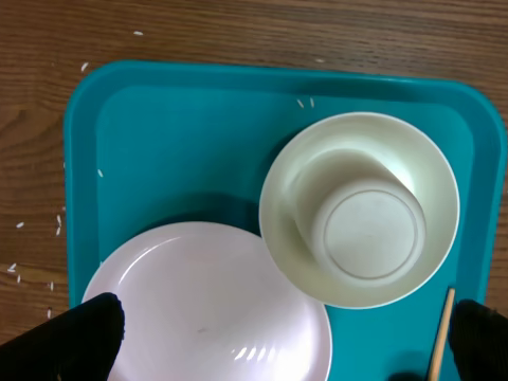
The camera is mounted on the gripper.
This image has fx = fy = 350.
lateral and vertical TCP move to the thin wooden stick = 11.8 centimetres right / 15.6 centimetres down.
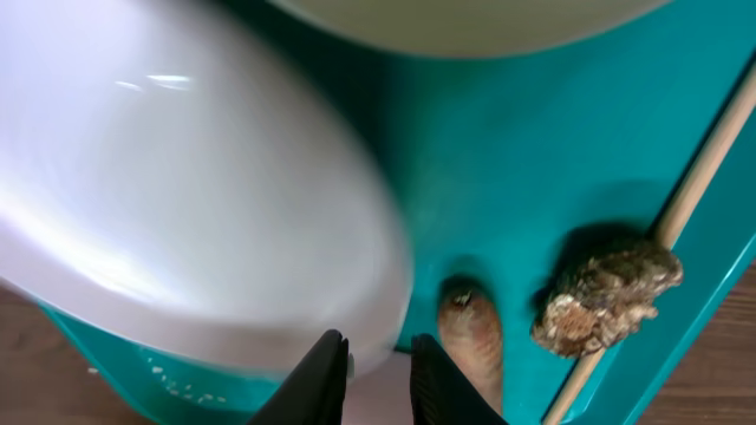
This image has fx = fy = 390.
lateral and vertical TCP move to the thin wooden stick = 10.9 centimetres right / 2.0 centimetres up.
